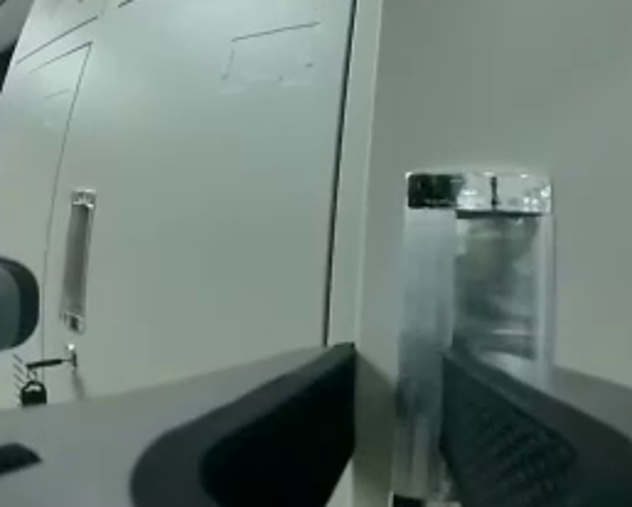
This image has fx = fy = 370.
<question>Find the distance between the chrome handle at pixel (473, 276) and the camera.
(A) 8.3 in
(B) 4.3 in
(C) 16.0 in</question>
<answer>(B)</answer>
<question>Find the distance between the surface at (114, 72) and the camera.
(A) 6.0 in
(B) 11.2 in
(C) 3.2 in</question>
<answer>(B)</answer>
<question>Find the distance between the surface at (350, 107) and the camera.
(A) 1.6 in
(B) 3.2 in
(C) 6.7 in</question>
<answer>(C)</answer>
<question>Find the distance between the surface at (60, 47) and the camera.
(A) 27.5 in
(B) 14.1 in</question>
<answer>(B)</answer>
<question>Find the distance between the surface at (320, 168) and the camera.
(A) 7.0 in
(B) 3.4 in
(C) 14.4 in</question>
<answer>(A)</answer>
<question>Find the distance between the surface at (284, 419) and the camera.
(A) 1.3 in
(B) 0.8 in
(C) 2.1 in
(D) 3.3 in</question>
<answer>(D)</answer>
